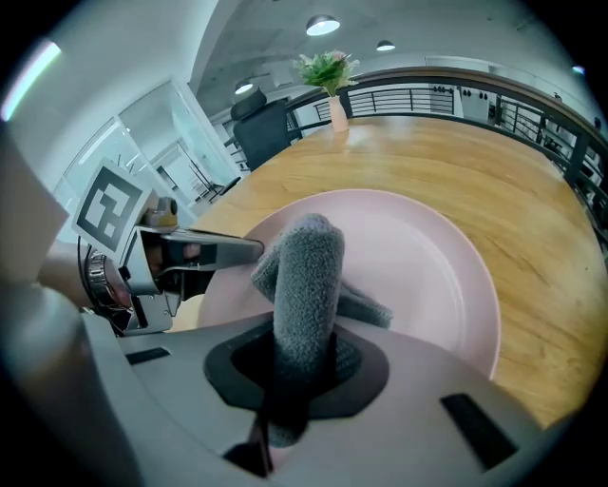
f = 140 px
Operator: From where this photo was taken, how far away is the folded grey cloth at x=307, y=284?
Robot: 6.5 centimeters
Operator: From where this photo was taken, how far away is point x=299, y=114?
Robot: 435.3 centimeters
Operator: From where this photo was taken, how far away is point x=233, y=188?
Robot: 45.1 centimeters
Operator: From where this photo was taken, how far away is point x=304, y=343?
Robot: 6.0 centimeters
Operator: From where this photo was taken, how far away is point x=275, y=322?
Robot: 6.8 centimeters
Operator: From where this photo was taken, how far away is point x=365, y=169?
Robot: 23.9 centimeters
